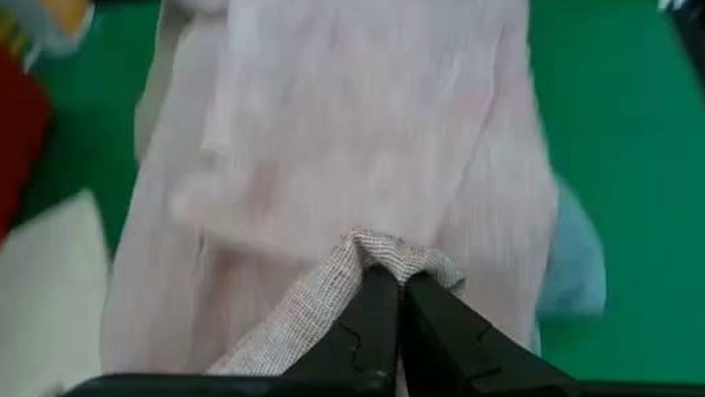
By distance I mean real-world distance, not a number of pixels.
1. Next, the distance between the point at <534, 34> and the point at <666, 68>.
~106 mm
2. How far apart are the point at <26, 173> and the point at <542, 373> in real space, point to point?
~456 mm
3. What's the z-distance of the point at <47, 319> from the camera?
~302 mm
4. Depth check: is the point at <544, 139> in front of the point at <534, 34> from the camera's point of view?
Yes
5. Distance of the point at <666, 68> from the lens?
~350 mm
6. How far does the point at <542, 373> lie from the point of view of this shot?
~58 mm
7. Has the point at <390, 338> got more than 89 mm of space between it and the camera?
No
